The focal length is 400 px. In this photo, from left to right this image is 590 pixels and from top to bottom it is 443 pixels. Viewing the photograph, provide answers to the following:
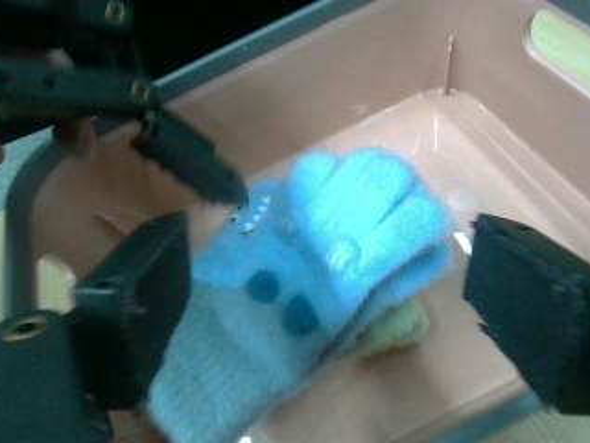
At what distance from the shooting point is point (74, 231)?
0.702ft

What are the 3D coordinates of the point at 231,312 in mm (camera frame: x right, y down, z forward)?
(-24, 35, 153)

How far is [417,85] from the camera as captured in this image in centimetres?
26.4

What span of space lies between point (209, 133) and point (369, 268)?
0.134 meters

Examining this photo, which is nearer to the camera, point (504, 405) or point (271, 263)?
point (504, 405)

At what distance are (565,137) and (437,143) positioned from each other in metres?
0.066

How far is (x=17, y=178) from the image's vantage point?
7.72 inches

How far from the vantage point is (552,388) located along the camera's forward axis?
72 mm

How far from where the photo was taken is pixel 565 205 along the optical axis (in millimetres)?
209

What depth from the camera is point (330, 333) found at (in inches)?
5.57

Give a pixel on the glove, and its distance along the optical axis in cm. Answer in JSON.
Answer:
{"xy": [314, 268], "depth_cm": 15.1}

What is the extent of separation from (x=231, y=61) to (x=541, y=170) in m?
0.178

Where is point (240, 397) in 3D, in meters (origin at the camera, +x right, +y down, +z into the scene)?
(-0.018, 0.059, 0.134)

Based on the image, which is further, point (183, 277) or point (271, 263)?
point (271, 263)

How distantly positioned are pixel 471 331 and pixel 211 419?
0.127 metres

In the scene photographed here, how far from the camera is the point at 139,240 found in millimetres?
84

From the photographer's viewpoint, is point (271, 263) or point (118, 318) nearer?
point (118, 318)

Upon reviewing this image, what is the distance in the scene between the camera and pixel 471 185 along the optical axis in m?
0.228
